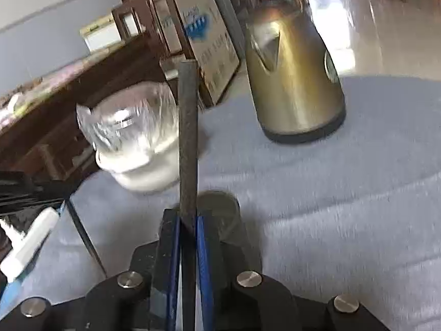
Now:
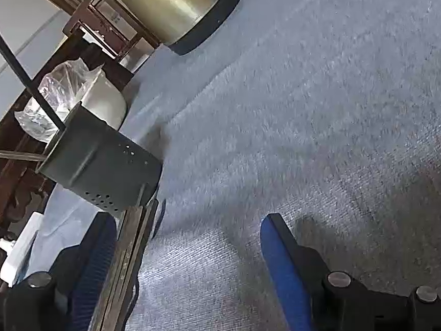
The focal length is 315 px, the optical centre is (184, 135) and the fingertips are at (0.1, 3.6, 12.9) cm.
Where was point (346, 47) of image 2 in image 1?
[440, 254]
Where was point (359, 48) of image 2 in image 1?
out of view
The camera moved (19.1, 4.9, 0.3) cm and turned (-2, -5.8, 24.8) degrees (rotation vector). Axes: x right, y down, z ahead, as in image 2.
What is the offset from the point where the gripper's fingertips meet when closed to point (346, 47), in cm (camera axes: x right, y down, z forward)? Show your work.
Match in image 1: (440, 254)
Lens distortion: too large to triangulate
Depth ≈ 19.0 cm
Right of the camera ≈ 11.1 cm
Down from the camera ≈ -6.1 cm
From the fingertips = (right, down, depth) - fingertips = (11.1, -6.1, 19.0) - (0.1, 3.6, 12.9) = (11.0, -9.7, 6.1) cm
Between the fingers? no
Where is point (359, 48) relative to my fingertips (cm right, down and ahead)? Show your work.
Match in image 1: out of view, so can't triangulate
Depth ≈ 17.8 cm
Right of the camera ≈ 11.5 cm
Down from the camera ≈ -5.7 cm
From the fingertips = (right, down, depth) - fingertips = (11.5, -5.7, 17.8) - (0.1, 3.6, 12.9) = (11.4, -9.3, 4.9) cm
Between the fingers? no
